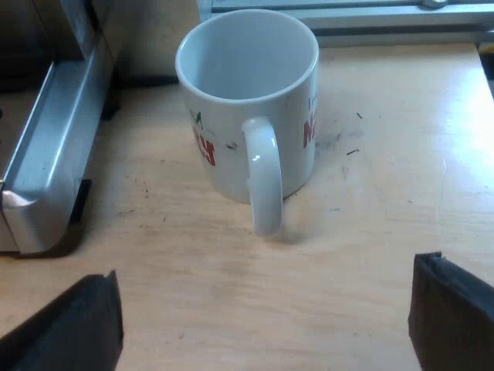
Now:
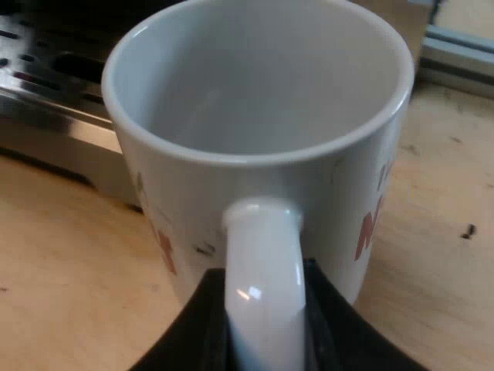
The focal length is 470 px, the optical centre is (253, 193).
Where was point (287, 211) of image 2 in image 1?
moved
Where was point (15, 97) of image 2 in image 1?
out of view
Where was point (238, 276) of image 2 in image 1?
moved
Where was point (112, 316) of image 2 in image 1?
out of view
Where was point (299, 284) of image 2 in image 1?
moved
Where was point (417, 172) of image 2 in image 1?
hidden
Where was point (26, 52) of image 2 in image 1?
out of view
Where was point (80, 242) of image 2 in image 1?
out of view
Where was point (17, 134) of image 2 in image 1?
out of view
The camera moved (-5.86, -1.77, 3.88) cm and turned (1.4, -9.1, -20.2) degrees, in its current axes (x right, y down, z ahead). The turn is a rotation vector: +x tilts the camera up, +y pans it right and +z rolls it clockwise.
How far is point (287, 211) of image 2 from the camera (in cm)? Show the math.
Same point in image 1: it moved, so can't triangulate
Depth by eye ≈ 10.9 cm
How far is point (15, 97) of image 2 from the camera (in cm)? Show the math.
Same point in image 1: out of view, so can't triangulate
Depth by eye ≈ 28.6 cm
